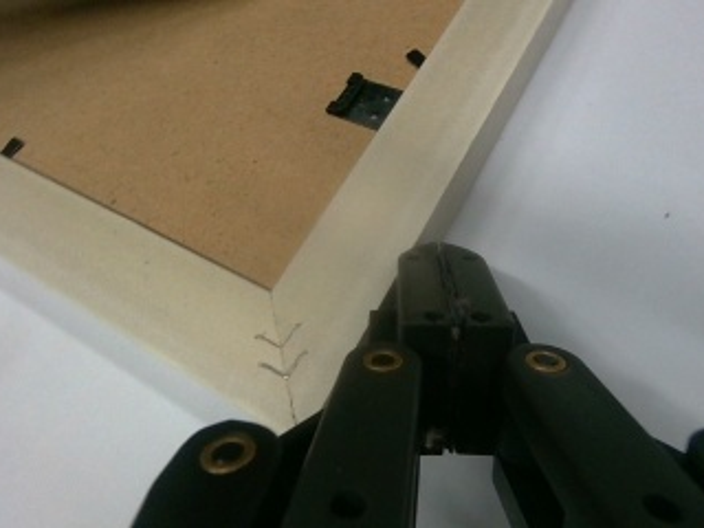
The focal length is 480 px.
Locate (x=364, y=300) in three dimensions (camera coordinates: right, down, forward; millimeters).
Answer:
(3, 8, 101)

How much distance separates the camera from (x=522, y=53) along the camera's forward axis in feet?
0.41

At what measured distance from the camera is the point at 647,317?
0.10m

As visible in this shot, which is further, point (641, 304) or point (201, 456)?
point (641, 304)

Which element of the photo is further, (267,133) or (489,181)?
(267,133)

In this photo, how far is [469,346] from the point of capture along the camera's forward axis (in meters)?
0.07

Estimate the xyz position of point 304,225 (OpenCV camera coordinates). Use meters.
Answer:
(-0.012, -0.010, 0.123)

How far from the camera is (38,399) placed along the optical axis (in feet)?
0.39

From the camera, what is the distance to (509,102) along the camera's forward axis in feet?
0.41

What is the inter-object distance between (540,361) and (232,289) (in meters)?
0.07

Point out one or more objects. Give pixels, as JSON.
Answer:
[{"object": "small black hanger clip", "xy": [364, 100]}]

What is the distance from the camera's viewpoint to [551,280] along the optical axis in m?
0.11

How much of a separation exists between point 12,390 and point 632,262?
160 mm

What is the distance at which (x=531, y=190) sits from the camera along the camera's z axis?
0.409 ft

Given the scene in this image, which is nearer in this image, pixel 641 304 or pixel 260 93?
pixel 641 304

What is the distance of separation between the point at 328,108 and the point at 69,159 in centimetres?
9.0

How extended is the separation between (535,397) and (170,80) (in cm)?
16.3

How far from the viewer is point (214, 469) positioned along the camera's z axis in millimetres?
57
